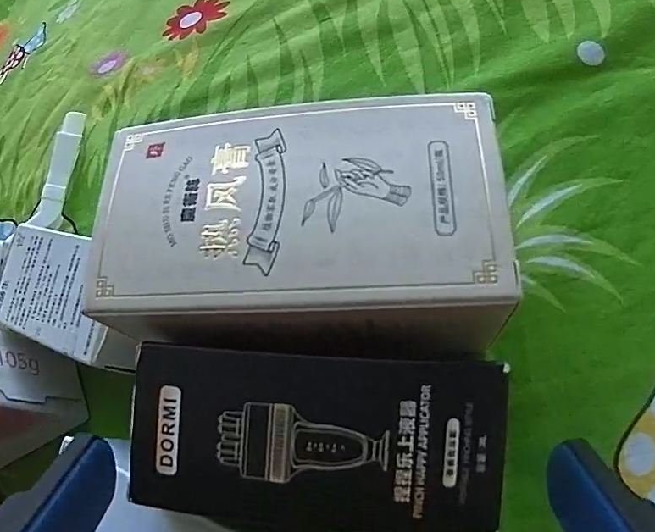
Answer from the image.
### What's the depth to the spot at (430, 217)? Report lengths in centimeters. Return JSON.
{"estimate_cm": 10.4}

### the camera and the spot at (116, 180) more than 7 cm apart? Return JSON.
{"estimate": true}

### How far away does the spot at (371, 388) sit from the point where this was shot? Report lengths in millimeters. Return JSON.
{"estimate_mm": 105}

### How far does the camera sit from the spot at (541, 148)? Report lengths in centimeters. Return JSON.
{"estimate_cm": 15.3}

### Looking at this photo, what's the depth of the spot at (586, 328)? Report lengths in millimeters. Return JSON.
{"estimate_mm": 133}

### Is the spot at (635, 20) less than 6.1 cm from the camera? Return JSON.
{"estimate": false}

